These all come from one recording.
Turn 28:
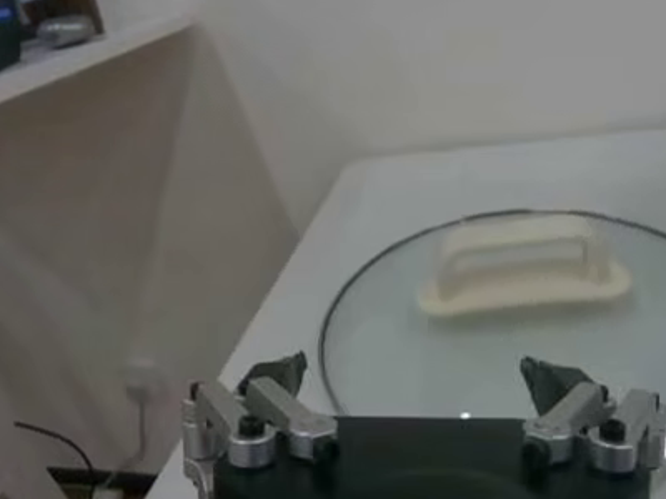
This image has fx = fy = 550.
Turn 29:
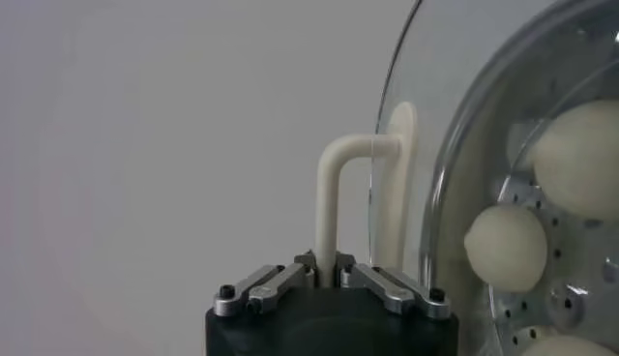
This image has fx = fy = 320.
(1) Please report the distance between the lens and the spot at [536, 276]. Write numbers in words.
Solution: Twenty-four centimetres.
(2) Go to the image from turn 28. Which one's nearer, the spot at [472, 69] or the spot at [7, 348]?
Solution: The spot at [472, 69].
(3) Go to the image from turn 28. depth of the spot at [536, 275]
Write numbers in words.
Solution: Thirty-five centimetres.
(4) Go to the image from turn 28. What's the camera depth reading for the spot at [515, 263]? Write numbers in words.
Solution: Thirty-five centimetres.
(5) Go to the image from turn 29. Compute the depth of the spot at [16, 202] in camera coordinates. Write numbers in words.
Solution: Fifty-two centimetres.
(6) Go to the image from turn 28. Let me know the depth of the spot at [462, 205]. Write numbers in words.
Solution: Fifty-two centimetres.
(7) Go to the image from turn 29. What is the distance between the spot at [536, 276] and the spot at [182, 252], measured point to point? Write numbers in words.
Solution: Forty-eight centimetres.
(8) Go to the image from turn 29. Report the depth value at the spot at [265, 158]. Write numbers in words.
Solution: Fifty centimetres.
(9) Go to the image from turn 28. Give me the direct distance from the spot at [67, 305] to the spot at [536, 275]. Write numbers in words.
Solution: Eighty-eight centimetres.
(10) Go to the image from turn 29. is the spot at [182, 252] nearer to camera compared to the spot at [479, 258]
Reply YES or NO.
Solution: NO.
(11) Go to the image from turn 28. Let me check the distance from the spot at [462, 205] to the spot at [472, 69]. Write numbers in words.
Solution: Eighteen centimetres.
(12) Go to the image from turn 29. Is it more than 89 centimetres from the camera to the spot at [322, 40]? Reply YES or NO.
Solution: NO.
